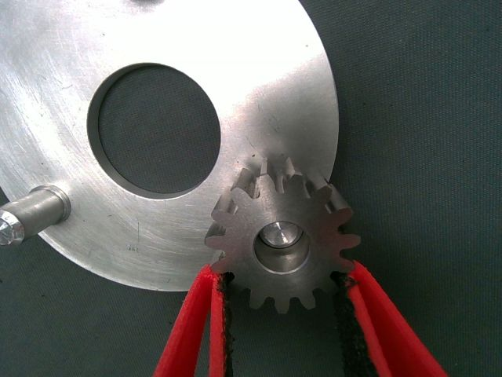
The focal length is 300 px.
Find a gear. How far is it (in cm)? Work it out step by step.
Location: (279, 219)
Edge pixels: (233, 187), (334, 288)
Span in the image = sqrt((334 - 233)^2 + (288 - 187)^2) = 143 px
Actual span ≈ 3.9 cm
Distance from the camera = focal length * actual span / span in the image = 300 * 3.9 / 143 = 8.2 cm
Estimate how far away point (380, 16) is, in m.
0.10
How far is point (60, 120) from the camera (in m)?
0.11
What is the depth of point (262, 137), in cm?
11.1
